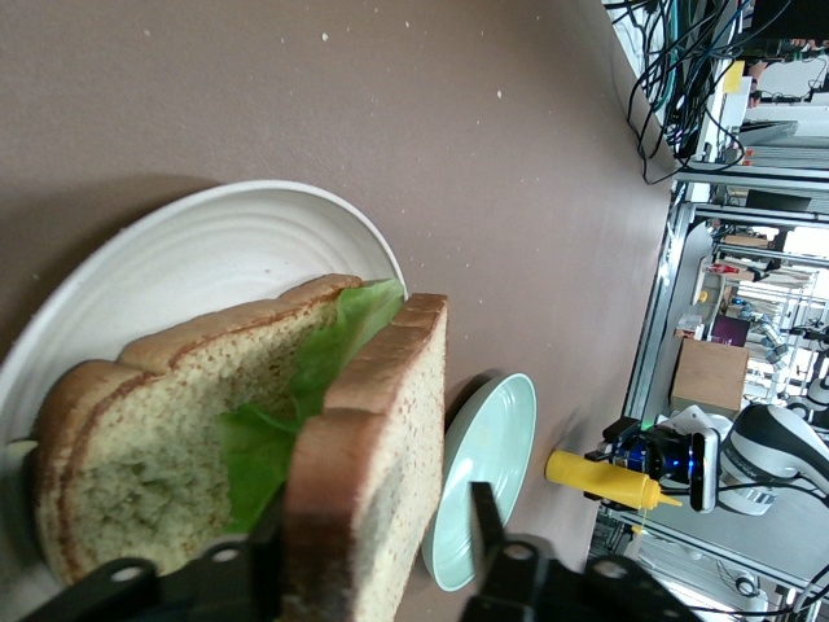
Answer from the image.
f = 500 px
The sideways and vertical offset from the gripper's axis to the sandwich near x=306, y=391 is 1.5 inches to the left and 1.0 inches up.
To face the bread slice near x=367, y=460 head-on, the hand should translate 0.1 inches to the left and 1.2 inches up.
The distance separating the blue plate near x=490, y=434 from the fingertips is 13.4 inches.
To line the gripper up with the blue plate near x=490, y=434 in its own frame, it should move 3.1 inches to the right and 3.2 inches down.
